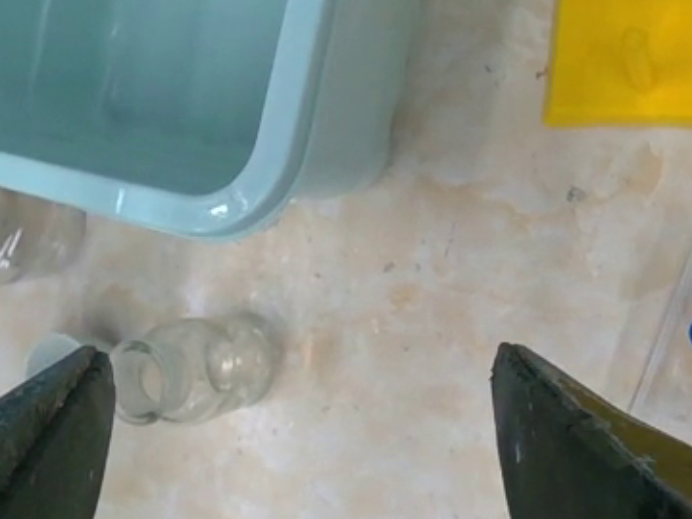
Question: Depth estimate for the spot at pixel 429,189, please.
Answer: Estimated at 14.4in.

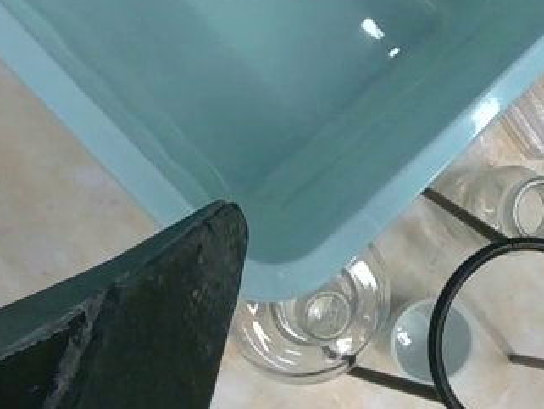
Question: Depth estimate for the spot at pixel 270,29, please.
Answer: Estimated at 15.5in.

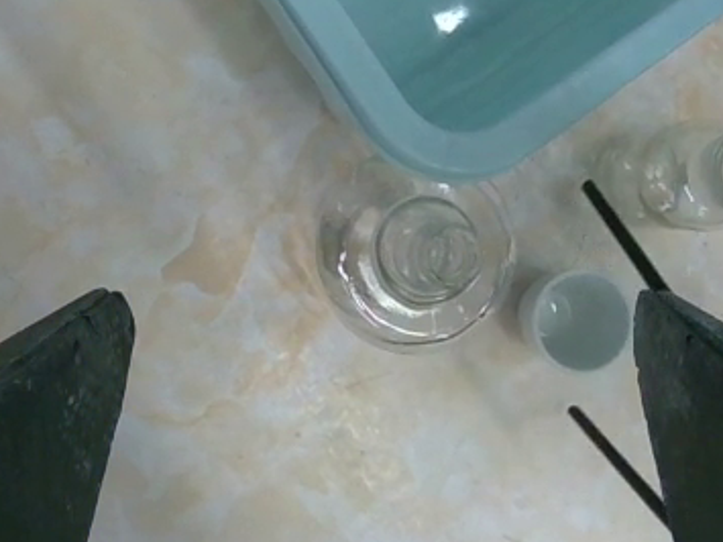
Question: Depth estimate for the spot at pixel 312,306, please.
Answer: Estimated at 14.8in.

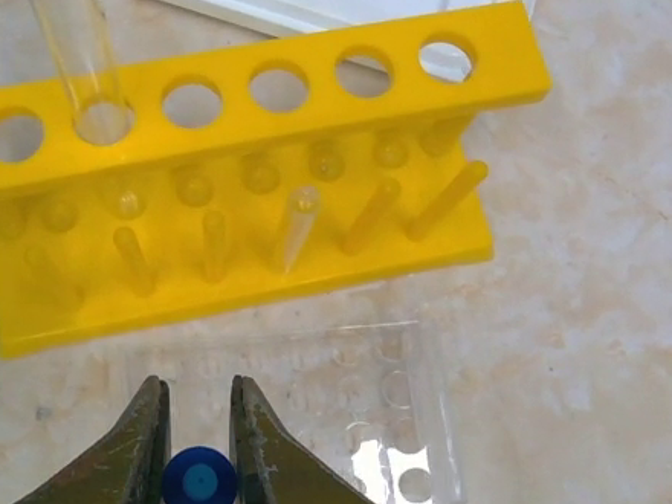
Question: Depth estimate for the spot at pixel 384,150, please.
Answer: Estimated at 12.9in.

